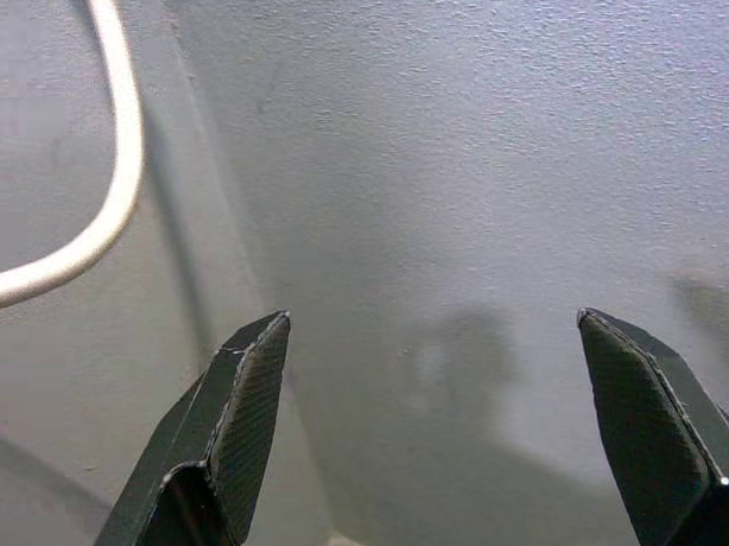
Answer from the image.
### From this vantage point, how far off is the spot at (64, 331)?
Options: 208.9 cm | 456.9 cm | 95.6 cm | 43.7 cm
43.7 cm

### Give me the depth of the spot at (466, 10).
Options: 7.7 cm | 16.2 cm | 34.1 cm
34.1 cm

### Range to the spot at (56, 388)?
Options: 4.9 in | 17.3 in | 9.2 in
17.3 in

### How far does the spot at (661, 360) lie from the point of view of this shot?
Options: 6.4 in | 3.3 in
3.3 in

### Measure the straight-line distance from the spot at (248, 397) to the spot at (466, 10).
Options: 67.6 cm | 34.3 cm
34.3 cm

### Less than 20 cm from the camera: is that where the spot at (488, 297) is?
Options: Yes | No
No

